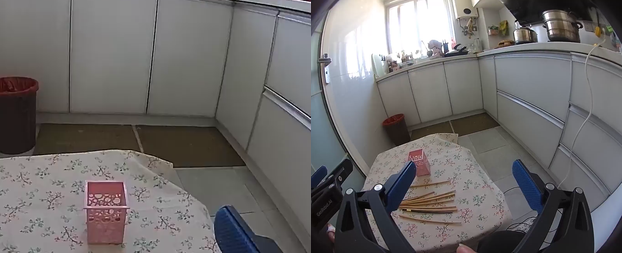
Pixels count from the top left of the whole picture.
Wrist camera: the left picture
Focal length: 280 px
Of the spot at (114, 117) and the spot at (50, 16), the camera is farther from the spot at (114, 117).
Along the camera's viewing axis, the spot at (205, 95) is 1.53 meters out.
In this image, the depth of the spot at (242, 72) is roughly 1.30 meters.
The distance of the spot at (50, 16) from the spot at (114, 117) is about 0.62 meters.
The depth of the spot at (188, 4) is 1.29 meters.
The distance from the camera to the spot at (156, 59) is 1.38 meters.
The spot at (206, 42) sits 1.39 meters from the camera.
